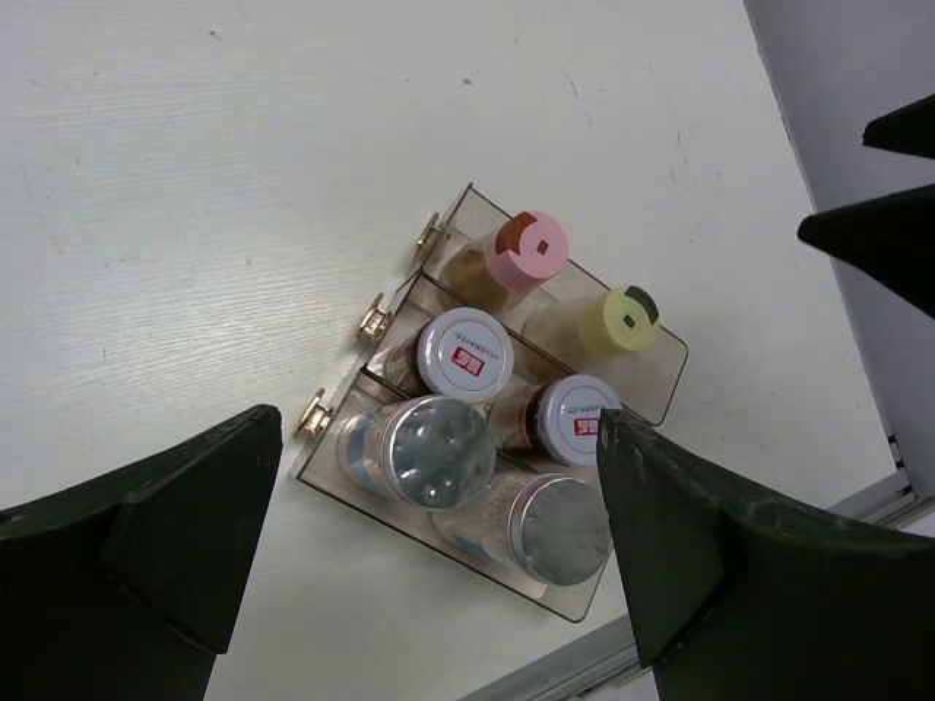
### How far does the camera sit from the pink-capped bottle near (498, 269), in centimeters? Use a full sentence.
The distance between the lens and the pink-capped bottle near (498, 269) is 37.7 centimeters.

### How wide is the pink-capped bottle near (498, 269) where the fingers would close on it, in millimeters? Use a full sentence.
A grasp on the pink-capped bottle near (498, 269) requires a jaw opening of about 47 millimeters.

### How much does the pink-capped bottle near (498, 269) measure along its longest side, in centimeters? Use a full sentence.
In real life, the pink-capped bottle near (498, 269) is about 8.5 centimeters long.

